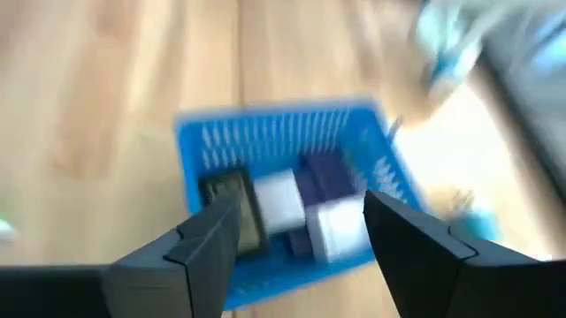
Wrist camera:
[request] Calculate the distance from the blue tray located at (199, 137) to the point at (133, 47).
[reply] I get 13.7 cm.
[request] delta depth the point at (133, 47) vs the point at (162, 176)?
[reply] 4.5 cm behind.
[request] From where this photo was taken, how far away is the point at (307, 235)?
[reply] 19.9 cm from the camera.
